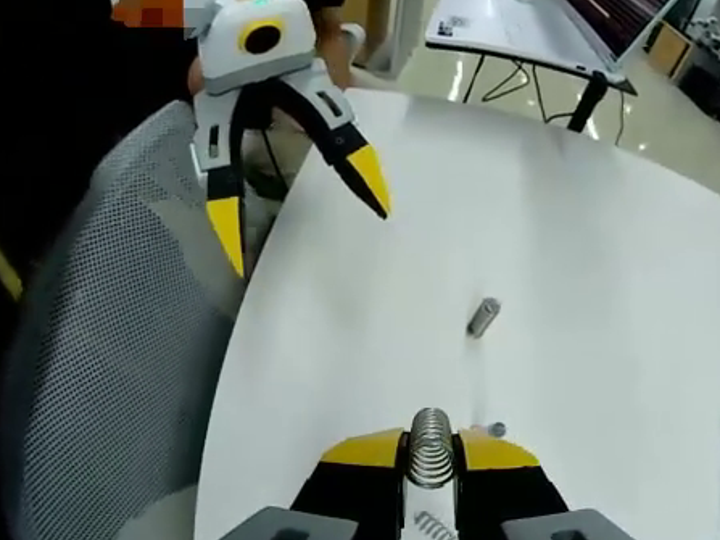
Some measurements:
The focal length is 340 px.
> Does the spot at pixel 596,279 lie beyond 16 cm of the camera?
yes
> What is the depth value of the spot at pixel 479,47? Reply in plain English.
33.2 cm from the camera.
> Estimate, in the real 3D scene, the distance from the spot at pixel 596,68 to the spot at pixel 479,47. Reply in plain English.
Estimated: 15.3 cm.
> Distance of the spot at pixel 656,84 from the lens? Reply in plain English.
Looks like 233.3 cm.
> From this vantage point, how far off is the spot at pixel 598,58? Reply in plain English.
30.6 cm from the camera.
